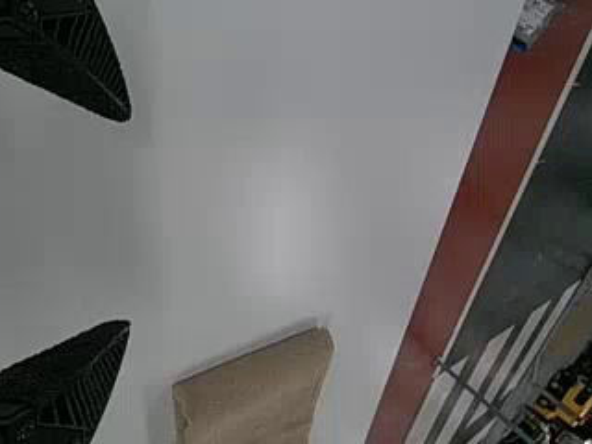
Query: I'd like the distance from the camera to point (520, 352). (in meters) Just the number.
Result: 5.026
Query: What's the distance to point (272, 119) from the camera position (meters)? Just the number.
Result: 0.290
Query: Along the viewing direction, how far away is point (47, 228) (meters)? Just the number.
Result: 0.232
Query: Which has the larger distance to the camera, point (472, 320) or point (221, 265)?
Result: point (472, 320)
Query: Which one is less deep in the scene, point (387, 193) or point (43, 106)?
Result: point (43, 106)
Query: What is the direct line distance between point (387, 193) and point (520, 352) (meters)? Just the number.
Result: 5.601
